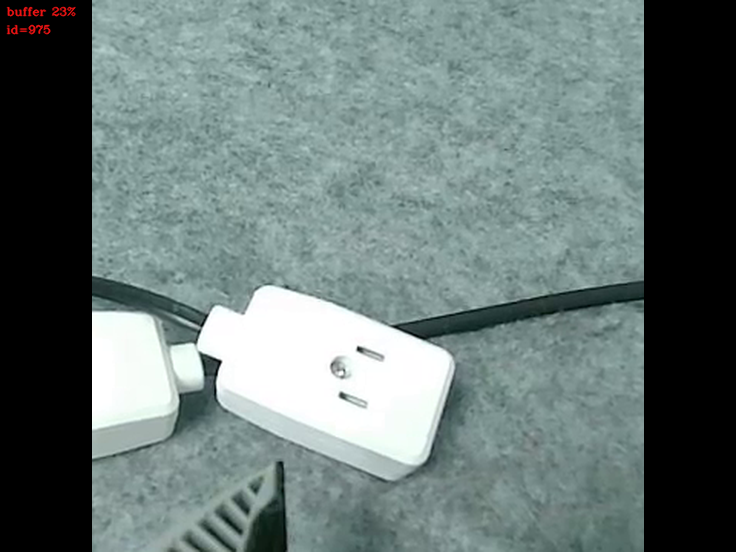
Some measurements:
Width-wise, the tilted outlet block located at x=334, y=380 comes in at 3 cm.
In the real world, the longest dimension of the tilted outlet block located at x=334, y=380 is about 5 cm.
